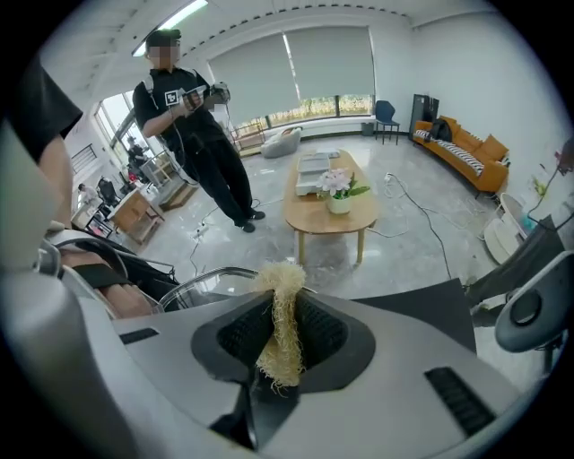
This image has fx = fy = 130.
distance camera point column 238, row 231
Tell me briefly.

The camera sees point column 238, row 231 at a depth of 1357 mm.

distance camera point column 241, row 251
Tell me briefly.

The camera sees point column 241, row 251 at a depth of 1178 mm.

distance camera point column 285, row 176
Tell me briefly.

The camera sees point column 285, row 176 at a depth of 1883 mm.

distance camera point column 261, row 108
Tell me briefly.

The camera sees point column 261, row 108 at a depth of 2460 mm.

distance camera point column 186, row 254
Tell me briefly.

The camera sees point column 186, row 254 at a depth of 1300 mm.

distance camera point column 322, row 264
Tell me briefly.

The camera sees point column 322, row 264 at a depth of 937 mm.

